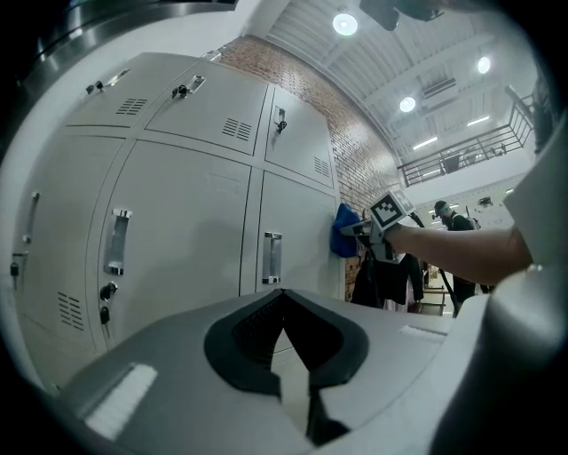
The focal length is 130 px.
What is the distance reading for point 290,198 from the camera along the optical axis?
0.332m

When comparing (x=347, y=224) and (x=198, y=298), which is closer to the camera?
(x=198, y=298)

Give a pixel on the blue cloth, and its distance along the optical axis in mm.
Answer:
(342,244), 365 mm

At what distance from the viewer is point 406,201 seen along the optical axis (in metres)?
0.231

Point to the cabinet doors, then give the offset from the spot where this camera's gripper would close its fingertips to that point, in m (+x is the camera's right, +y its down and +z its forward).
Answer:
(186,231), offset (-0.176, -0.044, 0.091)

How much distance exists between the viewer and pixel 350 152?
69.53 inches

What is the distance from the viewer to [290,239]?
1.014 feet

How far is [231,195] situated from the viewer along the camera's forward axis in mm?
254

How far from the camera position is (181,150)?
210 millimetres

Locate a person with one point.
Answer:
(454, 222)

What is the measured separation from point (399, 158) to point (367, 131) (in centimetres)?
212.7

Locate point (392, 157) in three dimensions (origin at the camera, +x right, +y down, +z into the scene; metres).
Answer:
(3.780, -2.383, 3.634)

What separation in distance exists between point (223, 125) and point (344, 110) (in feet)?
11.032

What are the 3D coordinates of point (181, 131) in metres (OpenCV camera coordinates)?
(-0.224, -0.204, 0.212)

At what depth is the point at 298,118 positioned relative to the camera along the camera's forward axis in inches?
17.06

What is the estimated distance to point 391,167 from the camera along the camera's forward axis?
319.5 centimetres

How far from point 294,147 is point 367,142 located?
3.216m

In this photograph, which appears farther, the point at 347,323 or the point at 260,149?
the point at 260,149

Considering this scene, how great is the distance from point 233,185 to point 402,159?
5890 millimetres
